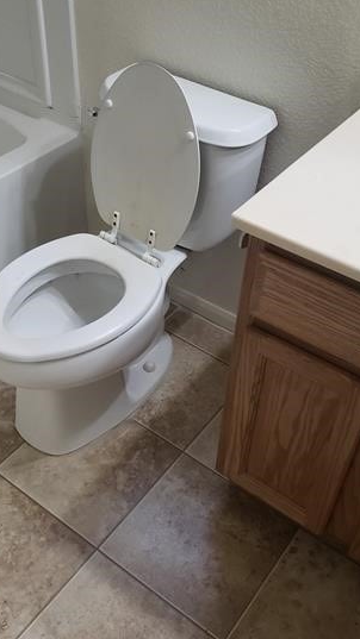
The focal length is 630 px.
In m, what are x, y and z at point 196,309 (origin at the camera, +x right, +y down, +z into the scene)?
(0.05, -0.03, 1.97)

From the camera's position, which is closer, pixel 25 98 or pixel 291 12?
pixel 291 12

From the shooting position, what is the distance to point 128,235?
5.13 ft

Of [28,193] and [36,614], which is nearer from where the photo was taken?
[36,614]

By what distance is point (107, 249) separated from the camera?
1.52 m

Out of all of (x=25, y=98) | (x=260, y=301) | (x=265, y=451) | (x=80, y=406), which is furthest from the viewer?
(x=25, y=98)

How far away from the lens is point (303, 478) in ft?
4.01

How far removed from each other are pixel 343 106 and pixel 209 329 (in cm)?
82

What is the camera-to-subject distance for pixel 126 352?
139 centimetres

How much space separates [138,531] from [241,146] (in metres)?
0.90

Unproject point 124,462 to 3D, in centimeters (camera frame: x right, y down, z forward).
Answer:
(-14, 36, 158)

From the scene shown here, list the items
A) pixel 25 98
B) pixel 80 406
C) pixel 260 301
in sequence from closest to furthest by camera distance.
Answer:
pixel 260 301 < pixel 80 406 < pixel 25 98

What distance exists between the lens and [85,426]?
1.60m

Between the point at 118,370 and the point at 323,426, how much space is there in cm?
57

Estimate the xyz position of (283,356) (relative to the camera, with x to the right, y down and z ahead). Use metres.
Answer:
(0.18, 0.06, 1.06)

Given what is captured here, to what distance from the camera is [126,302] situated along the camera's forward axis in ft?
4.55

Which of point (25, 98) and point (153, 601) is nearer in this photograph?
point (153, 601)

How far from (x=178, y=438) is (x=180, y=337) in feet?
1.23

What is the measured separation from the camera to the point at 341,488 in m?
1.16

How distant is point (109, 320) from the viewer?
1.34m

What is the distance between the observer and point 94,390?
159 centimetres

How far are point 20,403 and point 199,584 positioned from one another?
0.63 m

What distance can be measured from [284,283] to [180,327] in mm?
981
